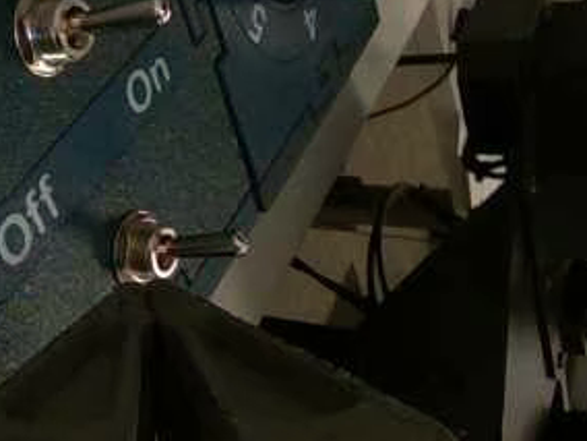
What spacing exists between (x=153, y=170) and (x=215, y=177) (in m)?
0.027

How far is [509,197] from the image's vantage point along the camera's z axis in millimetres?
436

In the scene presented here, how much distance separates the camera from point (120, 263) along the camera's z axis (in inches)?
7.25

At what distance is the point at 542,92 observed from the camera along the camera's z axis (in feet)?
1.400

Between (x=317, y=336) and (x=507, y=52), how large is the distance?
235mm

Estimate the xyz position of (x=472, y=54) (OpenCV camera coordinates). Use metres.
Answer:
(0.078, -0.076, 0.430)

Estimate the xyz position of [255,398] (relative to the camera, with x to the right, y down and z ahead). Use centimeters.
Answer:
(-0.4, 1.9, 9.8)

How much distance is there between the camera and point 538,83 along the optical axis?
0.427 metres

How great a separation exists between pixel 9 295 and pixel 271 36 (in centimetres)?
11.3

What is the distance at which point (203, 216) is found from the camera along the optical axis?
0.217 metres

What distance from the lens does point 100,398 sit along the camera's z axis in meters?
0.094

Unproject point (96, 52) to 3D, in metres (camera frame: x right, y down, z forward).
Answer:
(-0.039, -0.033, 0.173)

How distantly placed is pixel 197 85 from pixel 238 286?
0.203 metres

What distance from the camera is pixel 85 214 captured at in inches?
6.83

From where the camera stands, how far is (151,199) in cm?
19.5

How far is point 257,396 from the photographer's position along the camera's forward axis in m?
0.099

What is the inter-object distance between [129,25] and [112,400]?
79mm

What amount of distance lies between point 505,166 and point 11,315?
35.7 cm
